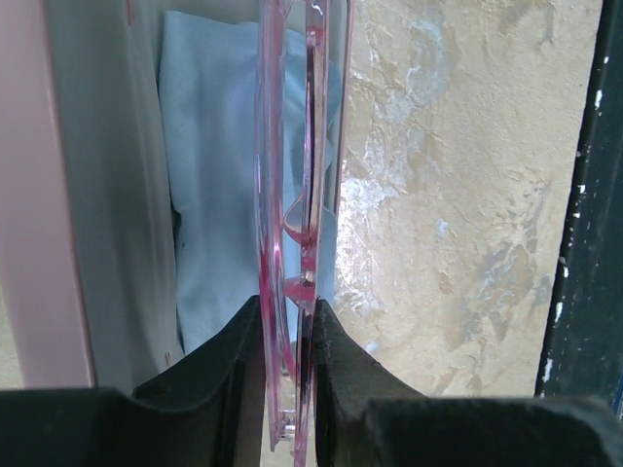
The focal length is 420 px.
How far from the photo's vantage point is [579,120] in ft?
0.629

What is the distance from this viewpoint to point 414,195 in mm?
185

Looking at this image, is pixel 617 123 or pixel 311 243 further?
pixel 617 123

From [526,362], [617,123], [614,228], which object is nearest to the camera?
[617,123]

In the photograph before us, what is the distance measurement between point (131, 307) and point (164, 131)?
6.3cm

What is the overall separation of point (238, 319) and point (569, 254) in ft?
0.614

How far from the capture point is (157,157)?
0.138m

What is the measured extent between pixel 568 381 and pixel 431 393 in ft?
0.315

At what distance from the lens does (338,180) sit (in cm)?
17.0

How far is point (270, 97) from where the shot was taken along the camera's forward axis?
0.458 ft

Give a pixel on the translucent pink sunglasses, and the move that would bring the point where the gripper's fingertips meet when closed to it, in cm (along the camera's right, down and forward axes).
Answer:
(291, 146), offset (0.1, -5.5, -0.7)

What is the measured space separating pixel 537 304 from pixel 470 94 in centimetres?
12.8

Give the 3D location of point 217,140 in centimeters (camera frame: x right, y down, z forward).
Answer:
(-3.3, -3.3, 14.8)

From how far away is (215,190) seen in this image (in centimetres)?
15.2

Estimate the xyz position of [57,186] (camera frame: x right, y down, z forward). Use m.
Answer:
(-0.043, -0.008, 0.070)

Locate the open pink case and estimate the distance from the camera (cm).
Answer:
(0, 146), 6.6 cm

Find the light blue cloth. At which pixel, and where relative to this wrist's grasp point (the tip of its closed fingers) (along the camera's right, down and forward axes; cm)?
[213, 195], offset (-2.8, -4.0, 0.5)

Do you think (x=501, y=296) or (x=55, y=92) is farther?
(x=501, y=296)

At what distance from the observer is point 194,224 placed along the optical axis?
0.502ft

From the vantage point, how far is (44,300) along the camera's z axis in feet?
0.247
